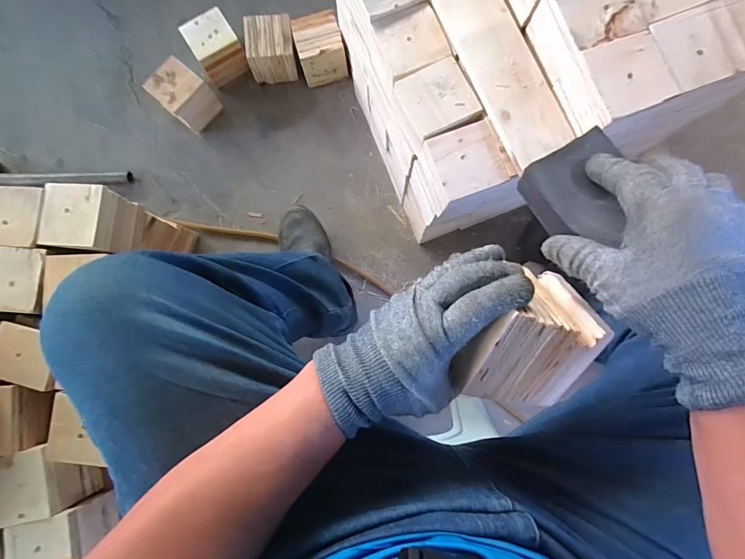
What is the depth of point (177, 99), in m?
0.789
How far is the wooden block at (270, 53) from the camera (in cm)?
85.6
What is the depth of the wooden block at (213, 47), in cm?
85.5
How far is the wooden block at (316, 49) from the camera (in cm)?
84.7
